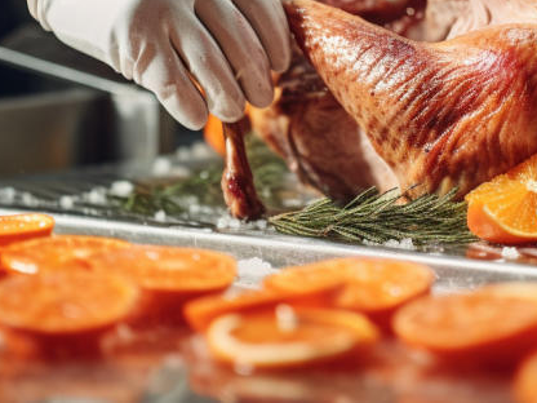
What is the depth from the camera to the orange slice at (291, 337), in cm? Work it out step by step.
Opposite edges: (204, 343), (377, 328)
Physical span parallel to the image plane ≈ 7.8 cm
Apparent span = √((377 − 204)² + (343 − 328)²) = 174 px
Focal length ≈ 2390 px
Distance = focal length × physical span ÷ apparent span = 2390 × 7.8 ÷ 174 = 107.1 cm
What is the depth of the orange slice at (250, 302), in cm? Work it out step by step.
Opposite edges: (183, 317), (336, 287)
Physical span parallel to the image plane ≈ 7.3 cm
Apparent span = √((336 − 183)² + (317 − 287)²) = 156 px
Distance = focal length × physical span ÷ apparent span = 2390 × 7.3 ÷ 156 = 111.8 cm
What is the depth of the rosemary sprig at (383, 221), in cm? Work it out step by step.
Opposite edges: (269, 217), (467, 222)
Physical span parallel to the image plane ≈ 10.8 cm
Apparent span = √((467 − 269)² + (222 − 217)²) = 198 px
Distance = focal length × physical span ÷ apparent span = 2390 × 10.8 ÷ 198 = 130.4 cm
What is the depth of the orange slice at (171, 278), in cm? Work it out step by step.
Opposite edges: (88, 264), (237, 274)
Physical span parallel to the image plane ≈ 7.3 cm
Apparent span = √((237 − 88)² + (274 − 264)²) = 149 px
Distance = focal length × physical span ÷ apparent span = 2390 × 7.3 ÷ 149 = 117.1 cm
